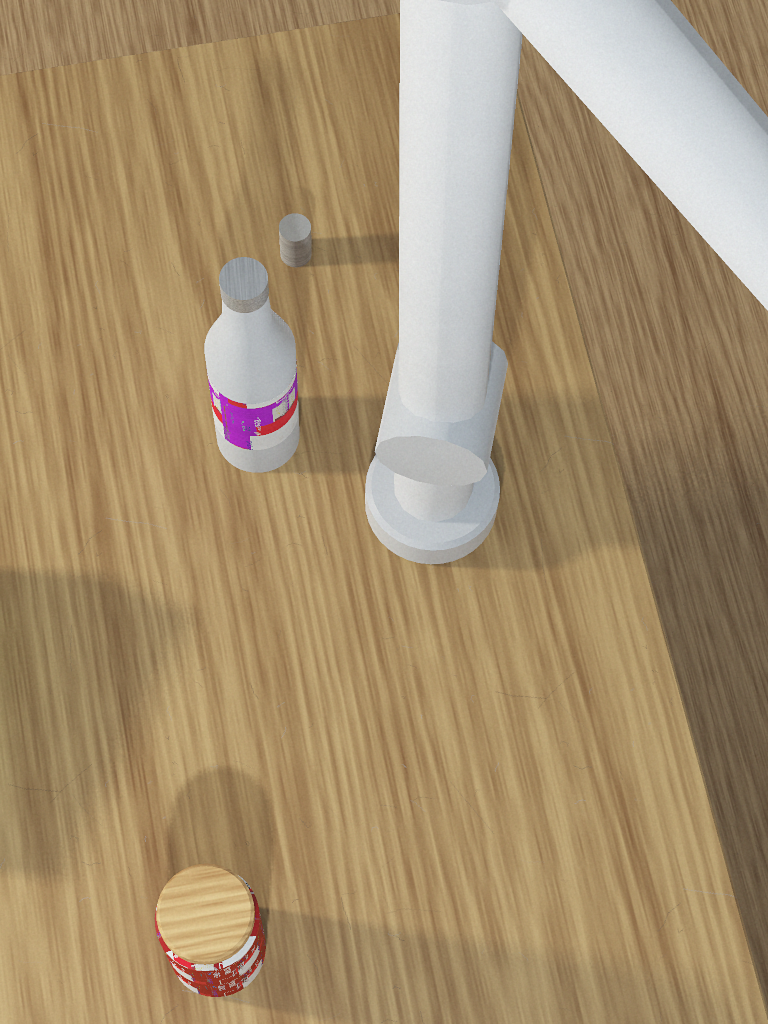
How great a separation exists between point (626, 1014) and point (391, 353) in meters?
0.50

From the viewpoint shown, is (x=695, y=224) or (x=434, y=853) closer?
(x=695, y=224)

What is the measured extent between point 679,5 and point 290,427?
1.52 meters

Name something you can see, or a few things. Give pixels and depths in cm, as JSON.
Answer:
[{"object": "cylinder", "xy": [295, 240], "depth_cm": 142.2}, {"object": "bottle", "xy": [252, 372], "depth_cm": 125.4}]

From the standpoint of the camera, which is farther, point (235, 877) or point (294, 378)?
point (294, 378)

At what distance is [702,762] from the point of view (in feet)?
7.39

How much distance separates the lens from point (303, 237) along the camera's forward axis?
1423 mm

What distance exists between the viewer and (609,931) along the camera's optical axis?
1.27 metres

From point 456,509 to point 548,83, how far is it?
1.40 m

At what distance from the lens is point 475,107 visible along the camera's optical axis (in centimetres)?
88.3

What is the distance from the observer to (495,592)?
4.469 ft

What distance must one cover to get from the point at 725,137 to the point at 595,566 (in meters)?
0.59

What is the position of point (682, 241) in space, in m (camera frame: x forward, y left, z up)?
(2.514, -0.387, 0.350)

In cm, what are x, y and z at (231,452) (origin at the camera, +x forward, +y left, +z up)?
(137.3, 10.8, 4.2)

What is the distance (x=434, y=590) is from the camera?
1.36m

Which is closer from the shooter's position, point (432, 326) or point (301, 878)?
point (432, 326)

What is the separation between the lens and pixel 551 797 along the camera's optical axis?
1308mm

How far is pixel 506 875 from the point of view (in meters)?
1.29
